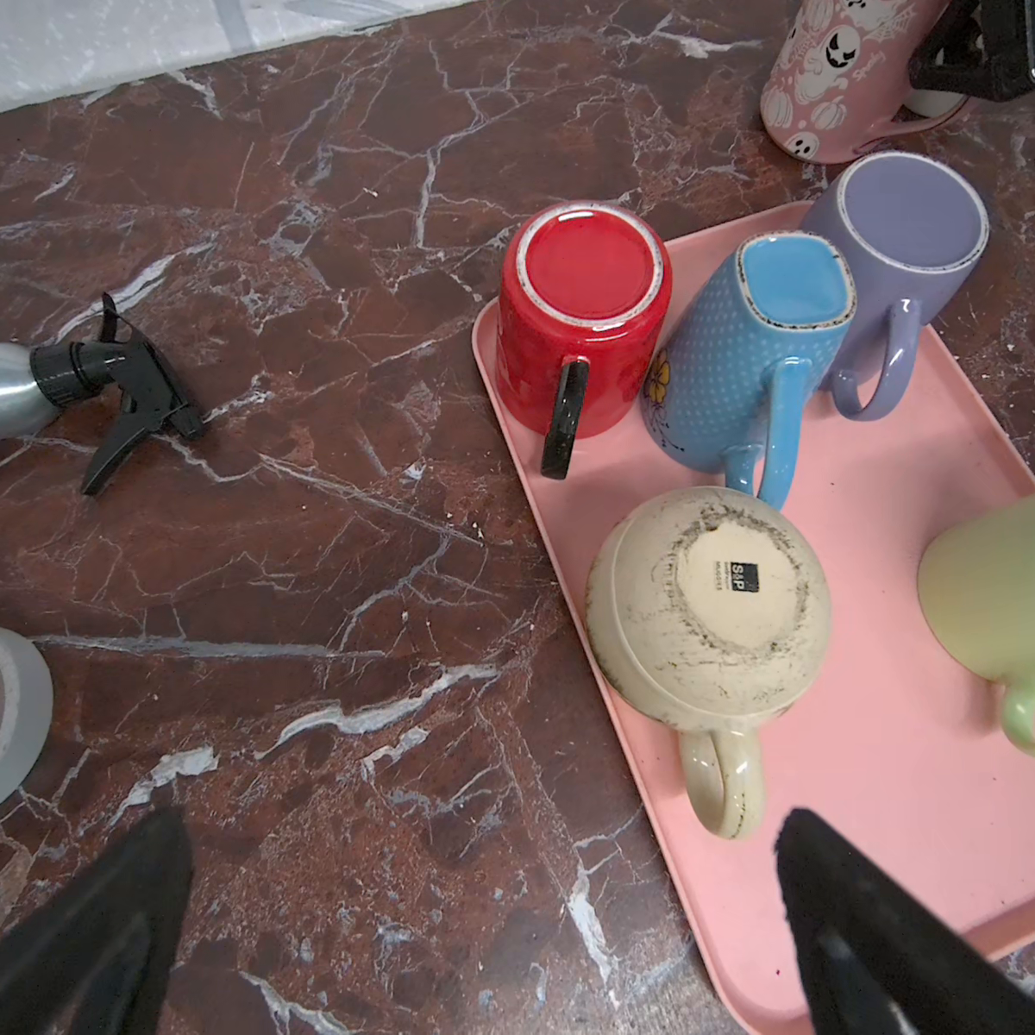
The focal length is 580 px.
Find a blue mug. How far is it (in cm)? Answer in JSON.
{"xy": [737, 372], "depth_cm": 26.5}
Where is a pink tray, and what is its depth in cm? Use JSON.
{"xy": [1013, 838], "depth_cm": 27.6}
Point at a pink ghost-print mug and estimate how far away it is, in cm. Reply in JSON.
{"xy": [835, 91], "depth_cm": 36.9}
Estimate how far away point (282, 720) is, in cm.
29.6
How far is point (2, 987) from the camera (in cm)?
6.1
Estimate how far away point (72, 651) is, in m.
0.307
